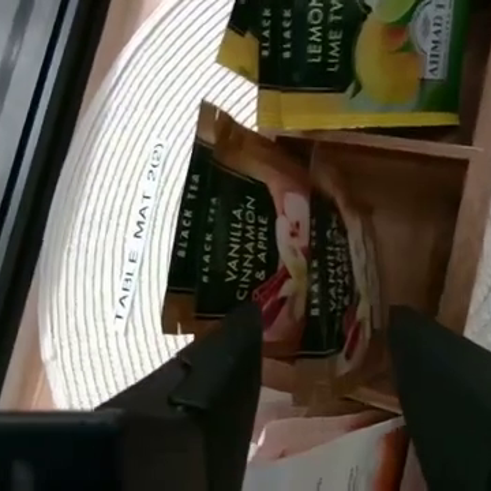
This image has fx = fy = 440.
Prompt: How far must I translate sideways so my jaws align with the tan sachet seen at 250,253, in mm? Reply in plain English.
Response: For the fingers to line up with the tan sachet seen at 250,253, the hand should shift 23mm left.

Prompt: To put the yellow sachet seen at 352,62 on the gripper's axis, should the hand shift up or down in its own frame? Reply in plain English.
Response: In the tool frame, the vertical direction toward the yellow sachet seen at 352,62 is up.

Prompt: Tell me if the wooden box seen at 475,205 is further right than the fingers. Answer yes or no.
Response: yes

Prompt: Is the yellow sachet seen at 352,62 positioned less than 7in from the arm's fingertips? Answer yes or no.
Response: yes

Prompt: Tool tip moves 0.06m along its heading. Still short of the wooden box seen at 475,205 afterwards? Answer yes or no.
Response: no

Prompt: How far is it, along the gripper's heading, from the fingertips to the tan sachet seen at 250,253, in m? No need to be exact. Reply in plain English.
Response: In the pointing direction, the distance still to close between the jaws and the tan sachet seen at 250,253 is 0.02m.

